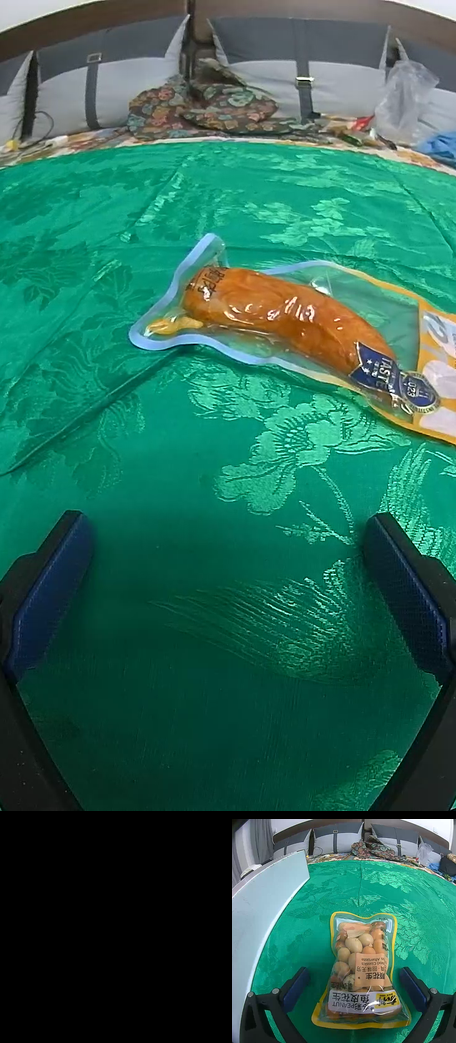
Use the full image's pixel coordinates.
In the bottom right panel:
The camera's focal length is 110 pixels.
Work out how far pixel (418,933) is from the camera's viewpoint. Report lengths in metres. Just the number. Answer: 0.134
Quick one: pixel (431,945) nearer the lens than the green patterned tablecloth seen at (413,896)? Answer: yes
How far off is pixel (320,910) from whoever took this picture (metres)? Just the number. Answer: 0.182
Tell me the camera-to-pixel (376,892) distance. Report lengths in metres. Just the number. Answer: 0.209
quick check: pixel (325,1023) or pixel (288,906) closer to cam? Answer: pixel (325,1023)
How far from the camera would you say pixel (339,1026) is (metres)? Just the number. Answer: 0.062
